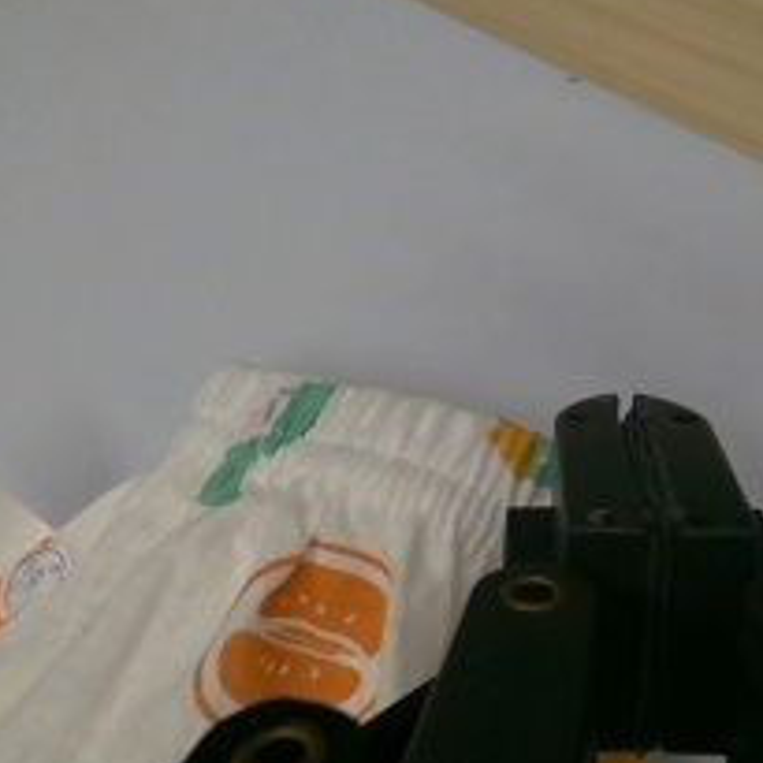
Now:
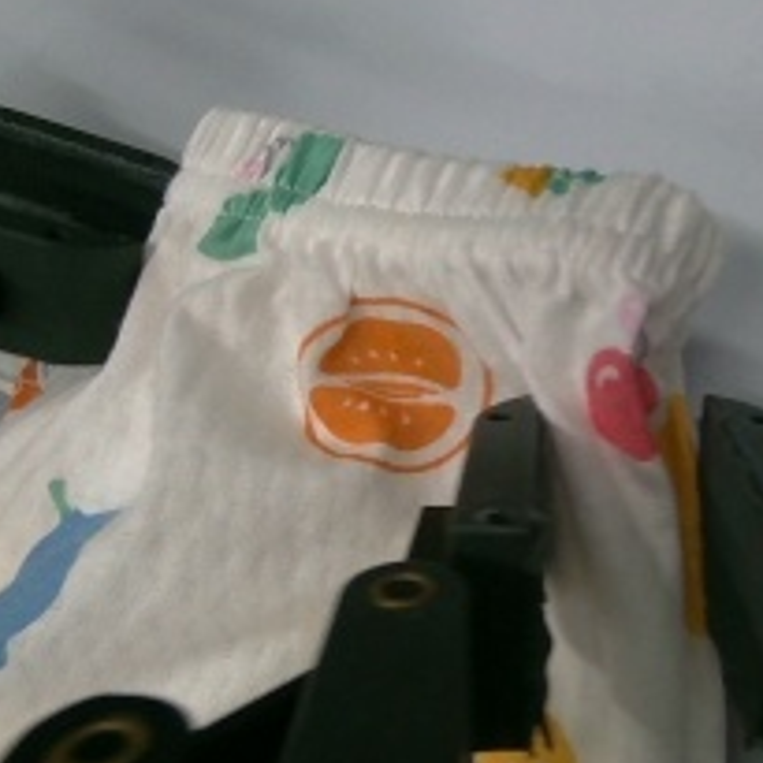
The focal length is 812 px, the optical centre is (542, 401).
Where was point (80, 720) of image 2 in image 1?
on the gripper
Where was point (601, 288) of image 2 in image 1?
hidden
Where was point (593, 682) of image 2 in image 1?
out of view
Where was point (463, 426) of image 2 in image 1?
hidden
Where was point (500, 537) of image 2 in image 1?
on the gripper
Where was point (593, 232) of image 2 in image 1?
hidden
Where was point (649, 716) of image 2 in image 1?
out of view
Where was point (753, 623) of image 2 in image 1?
on the gripper
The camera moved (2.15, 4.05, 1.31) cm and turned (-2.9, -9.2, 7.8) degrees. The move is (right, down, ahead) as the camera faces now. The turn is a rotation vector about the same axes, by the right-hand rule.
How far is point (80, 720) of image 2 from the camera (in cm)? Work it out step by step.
In image 1: it moves with the camera, so can't triangulate
Estimated depth: about 5.5 cm
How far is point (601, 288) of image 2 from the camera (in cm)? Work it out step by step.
In image 1: hidden, so can't triangulate
Estimated depth: about 9.0 cm
